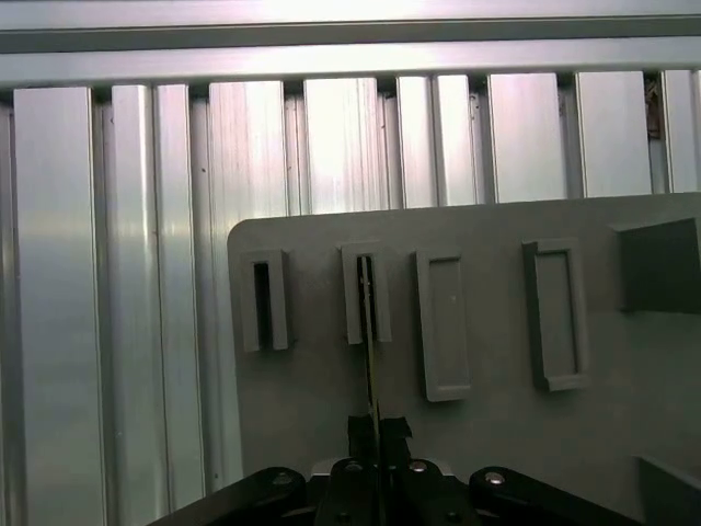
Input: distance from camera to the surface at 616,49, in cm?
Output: Looks like 19.0 cm.
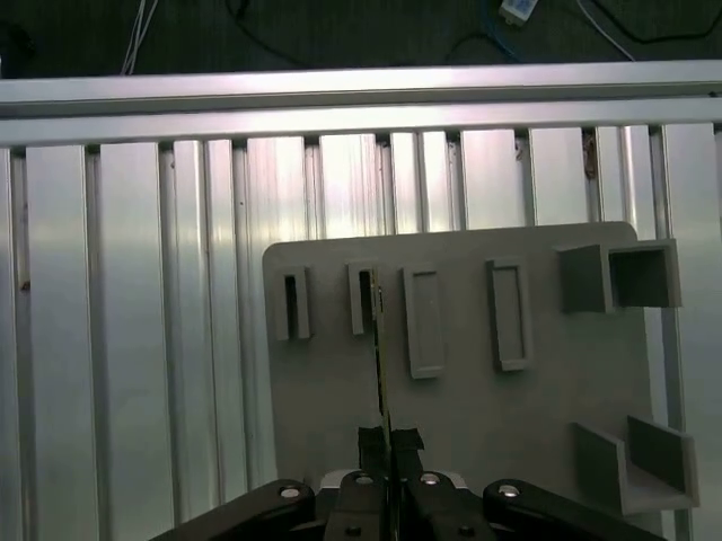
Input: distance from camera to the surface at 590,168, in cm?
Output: Looks like 26.1 cm.
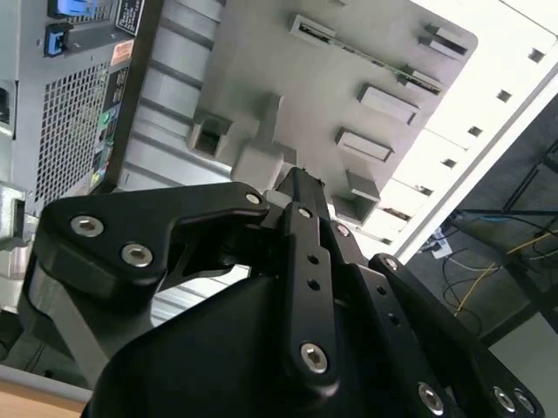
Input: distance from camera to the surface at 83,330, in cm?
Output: Looks like 6.6 cm.
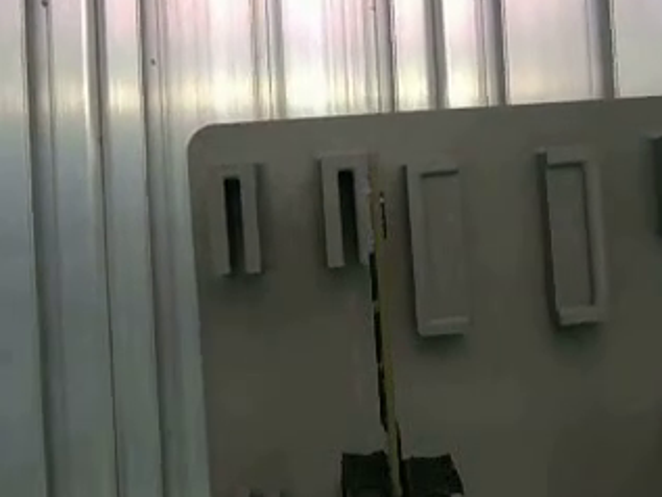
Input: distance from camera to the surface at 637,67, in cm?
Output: Looks like 29.1 cm.
